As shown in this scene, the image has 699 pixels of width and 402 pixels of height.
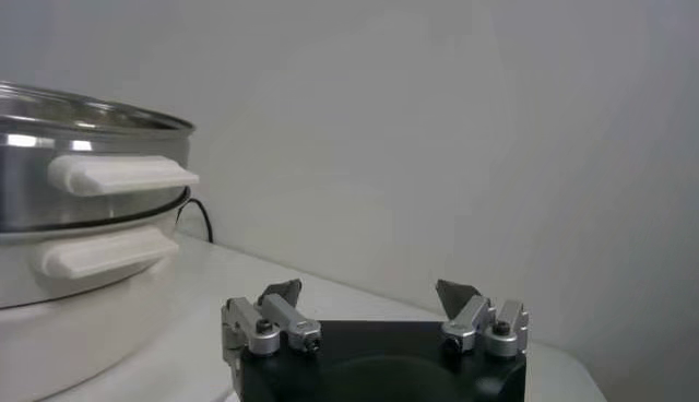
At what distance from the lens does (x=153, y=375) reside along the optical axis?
329 millimetres

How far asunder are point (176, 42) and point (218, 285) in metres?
0.413

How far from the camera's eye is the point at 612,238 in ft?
1.583

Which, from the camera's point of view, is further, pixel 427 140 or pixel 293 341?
pixel 427 140

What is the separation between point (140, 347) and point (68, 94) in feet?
1.052

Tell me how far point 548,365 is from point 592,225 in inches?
7.91

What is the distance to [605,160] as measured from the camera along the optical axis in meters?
0.467

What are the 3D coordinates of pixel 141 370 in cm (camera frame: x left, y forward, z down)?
(19.9, 33.2, 15.7)

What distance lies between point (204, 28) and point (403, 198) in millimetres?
425

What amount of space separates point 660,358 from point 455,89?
1.549 feet

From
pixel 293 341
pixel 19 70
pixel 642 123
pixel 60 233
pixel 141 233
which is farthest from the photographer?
pixel 19 70

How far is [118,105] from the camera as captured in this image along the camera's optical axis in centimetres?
44.9

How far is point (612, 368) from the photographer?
51.5 cm

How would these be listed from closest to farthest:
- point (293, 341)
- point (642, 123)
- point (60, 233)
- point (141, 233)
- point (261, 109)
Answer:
1. point (293, 341)
2. point (60, 233)
3. point (141, 233)
4. point (642, 123)
5. point (261, 109)

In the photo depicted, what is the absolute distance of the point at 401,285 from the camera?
0.571 meters

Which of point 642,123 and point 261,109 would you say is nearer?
point 642,123

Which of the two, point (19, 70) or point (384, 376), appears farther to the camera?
point (19, 70)

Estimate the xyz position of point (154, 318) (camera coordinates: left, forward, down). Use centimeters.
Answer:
(20.2, 36.0, 11.7)

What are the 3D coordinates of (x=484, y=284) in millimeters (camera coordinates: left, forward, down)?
(-197, 538, 123)

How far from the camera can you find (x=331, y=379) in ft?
0.411

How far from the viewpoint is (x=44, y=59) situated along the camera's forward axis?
67.2 cm

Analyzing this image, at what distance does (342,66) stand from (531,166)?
0.307 meters

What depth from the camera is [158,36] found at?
605 millimetres
